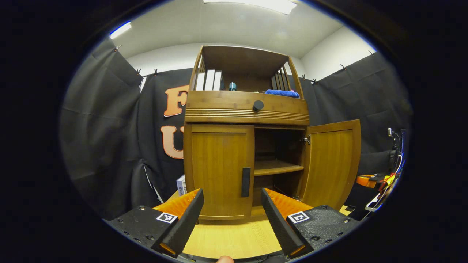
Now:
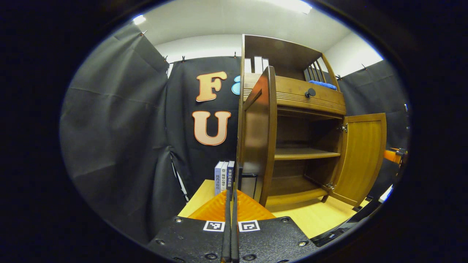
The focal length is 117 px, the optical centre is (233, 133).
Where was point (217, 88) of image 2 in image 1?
[183, 102]
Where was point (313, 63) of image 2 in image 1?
[280, 69]
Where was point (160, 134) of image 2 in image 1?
[133, 147]
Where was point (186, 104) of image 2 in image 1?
[156, 118]
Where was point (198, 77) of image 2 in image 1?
[166, 91]
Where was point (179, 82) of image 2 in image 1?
[151, 95]
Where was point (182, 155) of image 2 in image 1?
[155, 167]
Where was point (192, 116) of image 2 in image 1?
[161, 130]
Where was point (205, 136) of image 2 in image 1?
[172, 150]
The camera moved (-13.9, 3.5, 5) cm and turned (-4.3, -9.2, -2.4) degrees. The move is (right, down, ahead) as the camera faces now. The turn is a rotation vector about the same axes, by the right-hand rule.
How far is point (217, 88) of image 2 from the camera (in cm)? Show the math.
In image 1: (183, 102)
Lens distortion: too large to triangulate
Depth: about 90.8 cm
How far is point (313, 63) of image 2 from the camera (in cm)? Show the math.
In image 1: (280, 69)
Lens distortion: too large to triangulate
Depth: about 60.0 cm
